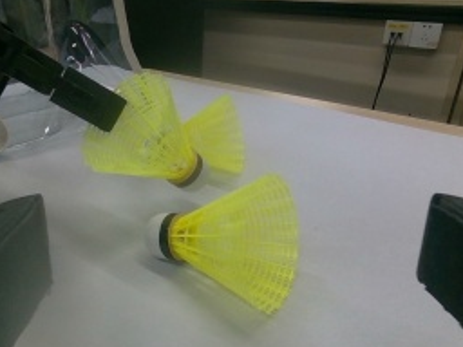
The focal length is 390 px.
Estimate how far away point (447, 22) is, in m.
1.281
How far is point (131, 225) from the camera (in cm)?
25.7
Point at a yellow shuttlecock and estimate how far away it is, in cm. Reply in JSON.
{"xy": [221, 250], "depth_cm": 19.2}
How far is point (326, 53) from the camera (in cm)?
158.3
